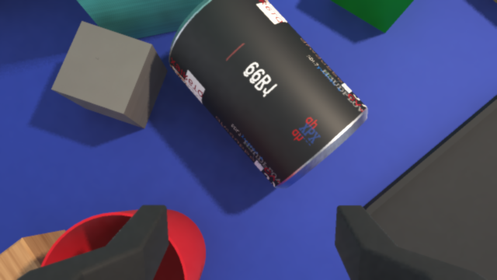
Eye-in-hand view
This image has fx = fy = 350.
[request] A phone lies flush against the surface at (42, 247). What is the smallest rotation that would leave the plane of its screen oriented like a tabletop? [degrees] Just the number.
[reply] 90
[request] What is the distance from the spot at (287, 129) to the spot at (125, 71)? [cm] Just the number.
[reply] 10.6
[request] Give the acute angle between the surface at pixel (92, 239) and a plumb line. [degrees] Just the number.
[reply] 1
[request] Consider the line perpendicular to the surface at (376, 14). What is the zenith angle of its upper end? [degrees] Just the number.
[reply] 90
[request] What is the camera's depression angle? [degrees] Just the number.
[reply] 81
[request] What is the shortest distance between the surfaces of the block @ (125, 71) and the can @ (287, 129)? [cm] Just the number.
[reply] 1.1
